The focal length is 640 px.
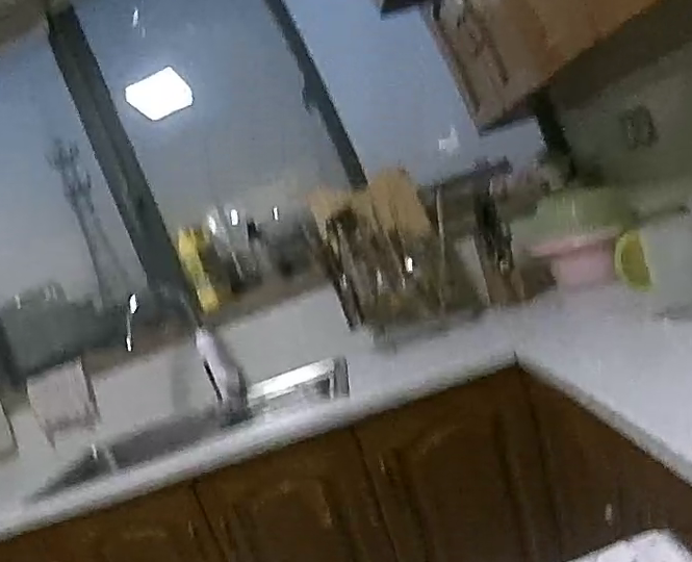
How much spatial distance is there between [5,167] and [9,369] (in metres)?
0.704

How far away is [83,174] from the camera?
1.940 meters

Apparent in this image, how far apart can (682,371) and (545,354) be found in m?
0.340

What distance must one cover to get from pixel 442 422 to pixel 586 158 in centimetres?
101.6

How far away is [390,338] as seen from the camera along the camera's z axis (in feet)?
5.631

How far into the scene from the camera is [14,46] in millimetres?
1889

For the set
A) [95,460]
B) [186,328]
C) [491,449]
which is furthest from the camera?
[186,328]

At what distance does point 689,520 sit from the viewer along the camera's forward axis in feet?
1.856

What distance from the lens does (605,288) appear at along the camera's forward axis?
1417 millimetres

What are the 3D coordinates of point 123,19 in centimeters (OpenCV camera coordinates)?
(-67.9, -91.2, 194.1)

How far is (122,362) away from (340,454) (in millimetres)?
831

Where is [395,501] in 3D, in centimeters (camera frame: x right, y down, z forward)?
(10.9, 43.3, 123.4)

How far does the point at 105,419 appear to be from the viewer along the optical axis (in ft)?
5.759

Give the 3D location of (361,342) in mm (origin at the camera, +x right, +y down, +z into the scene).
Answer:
(42, 166, 1738)

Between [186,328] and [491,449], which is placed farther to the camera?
[186,328]

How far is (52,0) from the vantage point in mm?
1863

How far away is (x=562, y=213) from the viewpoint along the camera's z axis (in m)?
1.577

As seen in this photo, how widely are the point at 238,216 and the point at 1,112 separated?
0.923 m

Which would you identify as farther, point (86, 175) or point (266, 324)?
point (86, 175)

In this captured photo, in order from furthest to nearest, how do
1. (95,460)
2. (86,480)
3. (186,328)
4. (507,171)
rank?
1. (507,171)
2. (186,328)
3. (95,460)
4. (86,480)

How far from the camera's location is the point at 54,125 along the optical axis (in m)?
1.942

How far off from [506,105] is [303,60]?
70.3 centimetres

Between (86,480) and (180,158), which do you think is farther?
(180,158)
